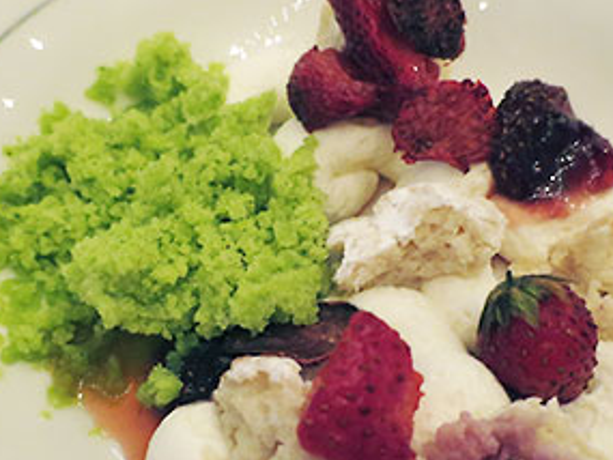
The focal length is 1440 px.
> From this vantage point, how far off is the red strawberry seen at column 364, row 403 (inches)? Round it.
It's roughly 10 inches from the lens.
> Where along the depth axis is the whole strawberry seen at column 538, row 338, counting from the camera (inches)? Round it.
11 inches from the camera.
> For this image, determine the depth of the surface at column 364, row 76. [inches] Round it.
It's 13 inches away.
